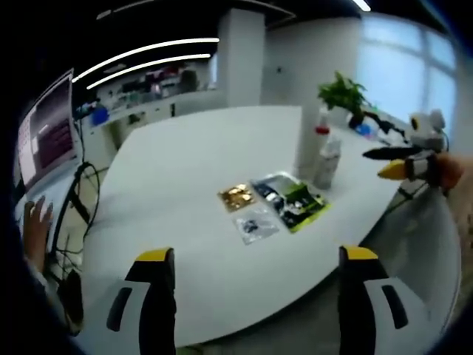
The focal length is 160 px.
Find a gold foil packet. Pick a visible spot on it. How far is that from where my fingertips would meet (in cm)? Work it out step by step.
Where the fingertips would meet: pixel (248, 242), depth ≈ 12.4 cm
Gold foil packet: pixel (239, 196), depth ≈ 32.8 cm
Forward = object depth - fingertip depth = 32.8 - 12.4 = 20.4 cm
Right of the fingertips ≈ -2.4 cm
Down from the fingertips ≈ -2.0 cm
Straight-line distance = sqrt(forward^2 + right^2 + down^2) = sqrt(20.4^2 + (-2.4)^2 + (-2.0)^2) = 20.6 cm
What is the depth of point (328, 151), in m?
0.300
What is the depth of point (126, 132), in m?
2.247
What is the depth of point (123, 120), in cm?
214.6
